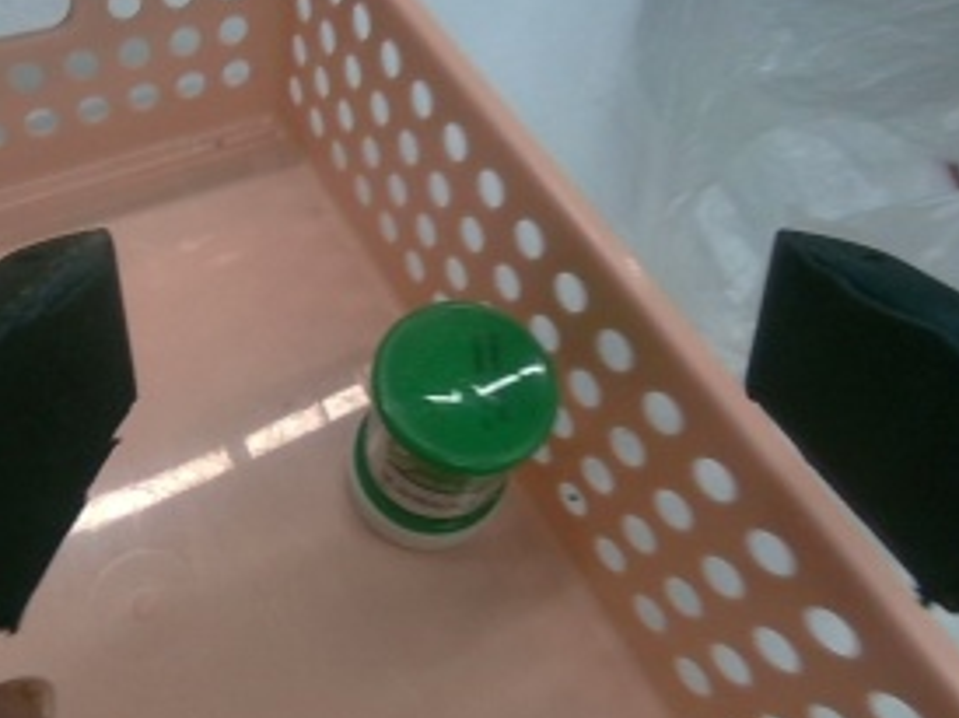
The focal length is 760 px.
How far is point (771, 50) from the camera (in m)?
0.31
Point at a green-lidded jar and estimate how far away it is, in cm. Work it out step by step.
Pixel: (456, 425)
Endpoints: (373, 407), (536, 448)
Size in the image = √((536 − 373)² + (448 − 407)²) = 168 px
Real size ≈ 3.3 cm
Depth = focal length × real size / size in the image = 760 × 3.3 / 168 = 14.9 cm
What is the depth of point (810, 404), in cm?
8.9
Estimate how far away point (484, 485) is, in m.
0.16
